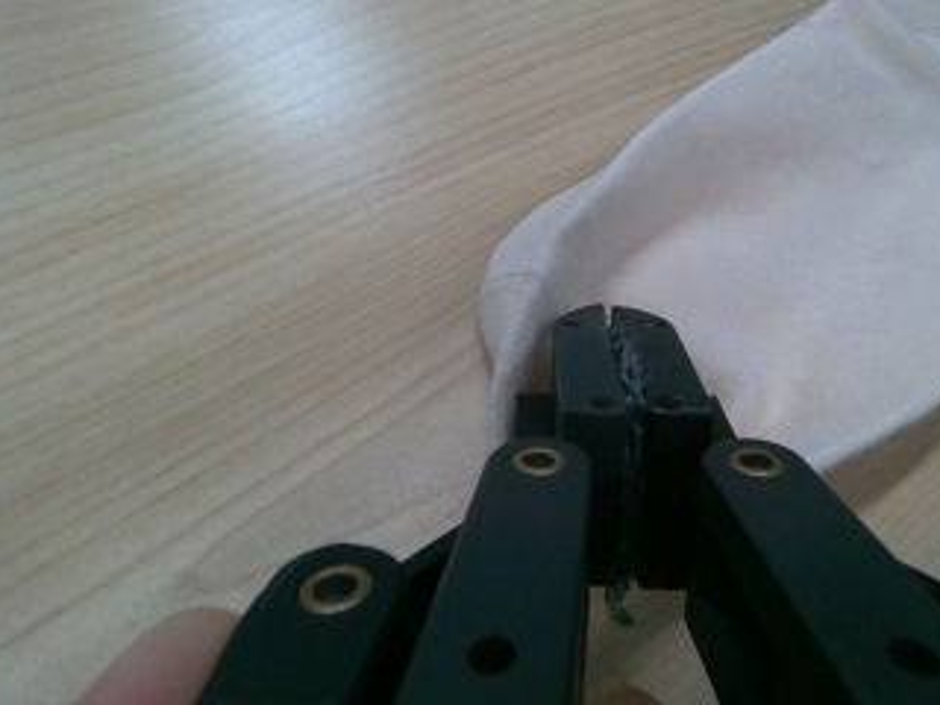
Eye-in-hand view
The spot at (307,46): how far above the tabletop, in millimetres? ~0mm
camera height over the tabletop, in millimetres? ~102mm
